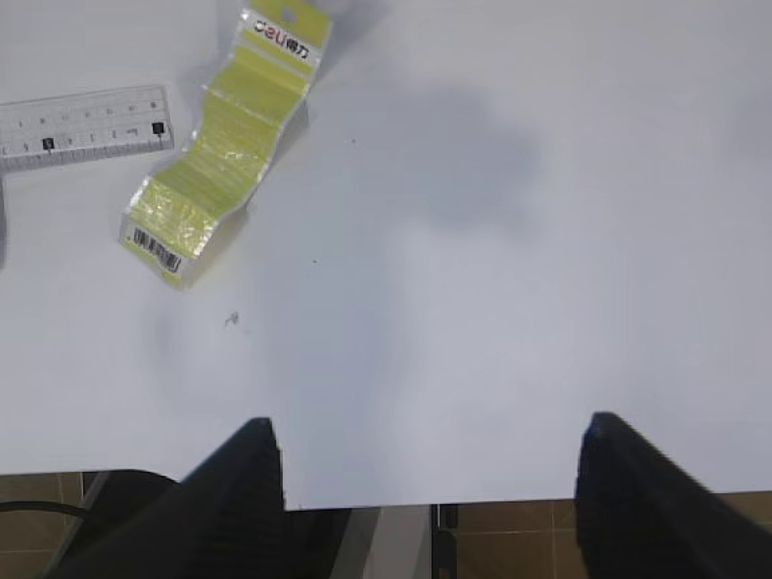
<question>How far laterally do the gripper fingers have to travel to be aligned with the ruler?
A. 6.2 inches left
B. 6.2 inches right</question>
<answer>A. 6.2 inches left</answer>
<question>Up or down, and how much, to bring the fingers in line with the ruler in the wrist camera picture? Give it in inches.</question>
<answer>0.7 inches up</answer>
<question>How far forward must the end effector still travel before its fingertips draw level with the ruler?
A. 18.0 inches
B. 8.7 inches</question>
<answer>B. 8.7 inches</answer>
